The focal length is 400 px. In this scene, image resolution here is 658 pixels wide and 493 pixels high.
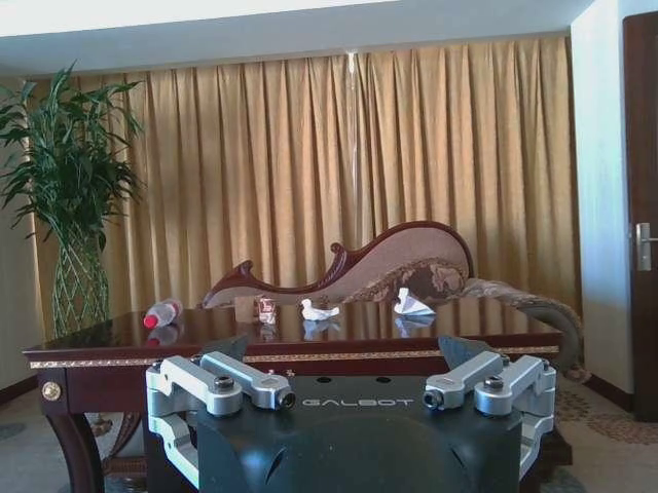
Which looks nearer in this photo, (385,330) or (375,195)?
(385,330)

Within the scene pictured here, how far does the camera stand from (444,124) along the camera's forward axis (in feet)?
9.71

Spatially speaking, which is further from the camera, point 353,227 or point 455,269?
point 353,227

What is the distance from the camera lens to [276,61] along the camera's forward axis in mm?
2989

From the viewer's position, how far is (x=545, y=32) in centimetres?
266.6

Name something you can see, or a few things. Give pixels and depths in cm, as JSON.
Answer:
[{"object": "scraps", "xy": [313, 312], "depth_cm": 105.5}]

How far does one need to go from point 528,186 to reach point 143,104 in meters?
2.96

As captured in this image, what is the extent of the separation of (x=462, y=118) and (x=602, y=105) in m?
0.92

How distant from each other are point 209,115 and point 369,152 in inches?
48.97

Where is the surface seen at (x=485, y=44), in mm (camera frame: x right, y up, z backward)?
(1177, 1497, -2925)

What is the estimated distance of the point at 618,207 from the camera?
6.983 ft

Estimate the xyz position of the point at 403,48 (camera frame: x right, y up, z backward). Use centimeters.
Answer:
(57.7, 147.3, -294.3)

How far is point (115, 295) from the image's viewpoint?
311.9 cm

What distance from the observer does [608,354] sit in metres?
2.28

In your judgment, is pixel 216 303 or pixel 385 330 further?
pixel 216 303

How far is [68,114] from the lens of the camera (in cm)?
239.2

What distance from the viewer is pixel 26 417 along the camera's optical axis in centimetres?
249.4

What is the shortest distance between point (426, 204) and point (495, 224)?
1.706 ft
